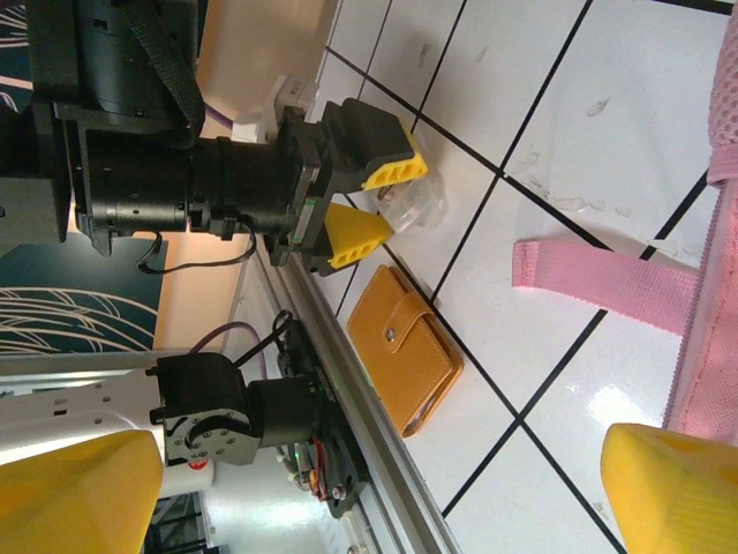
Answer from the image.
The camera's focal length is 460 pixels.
> how far r the fingers from the wallet
about 21.8 centimeters
> How much space is there between your fingertips and the pink strap at (652, 293)?
about 15.2 centimeters
